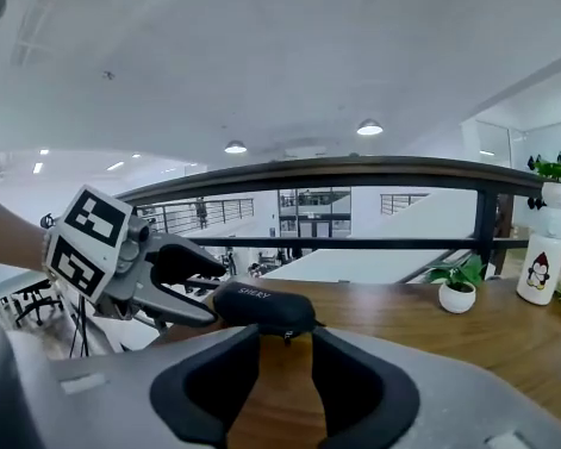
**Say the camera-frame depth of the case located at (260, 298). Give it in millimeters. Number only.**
234

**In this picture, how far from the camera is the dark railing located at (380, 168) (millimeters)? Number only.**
404

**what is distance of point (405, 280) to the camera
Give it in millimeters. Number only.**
1707

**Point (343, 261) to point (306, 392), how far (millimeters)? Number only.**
1954

